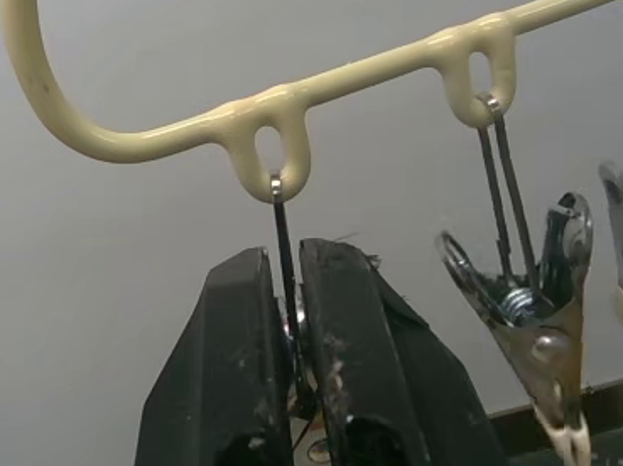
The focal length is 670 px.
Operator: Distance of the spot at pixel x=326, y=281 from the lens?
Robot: ~86 mm
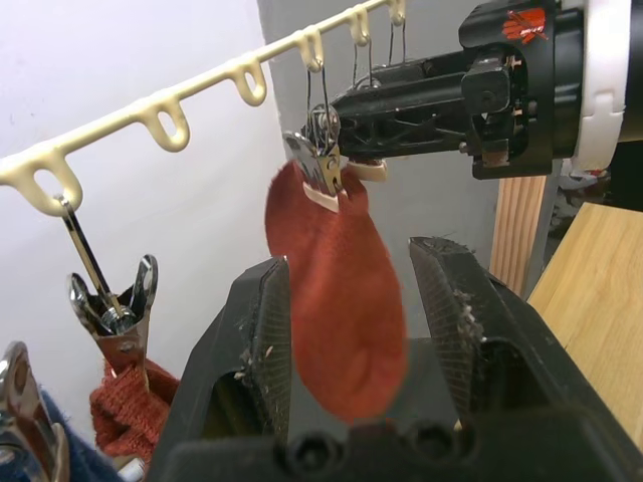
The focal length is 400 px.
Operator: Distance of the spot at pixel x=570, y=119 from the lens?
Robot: ~121 mm
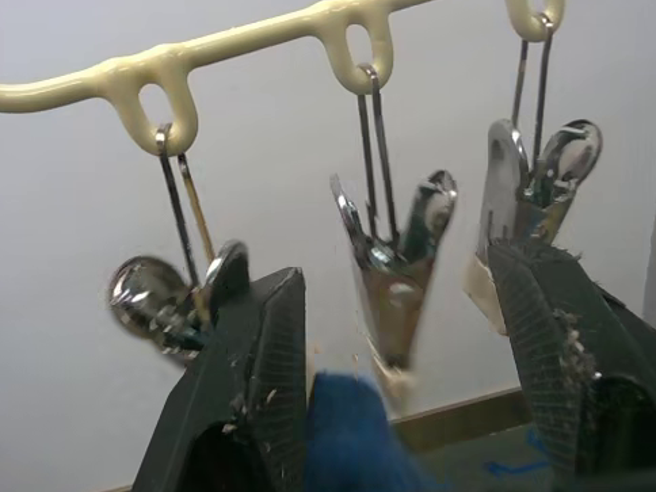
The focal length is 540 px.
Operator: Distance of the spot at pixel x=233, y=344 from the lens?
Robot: ~77 mm
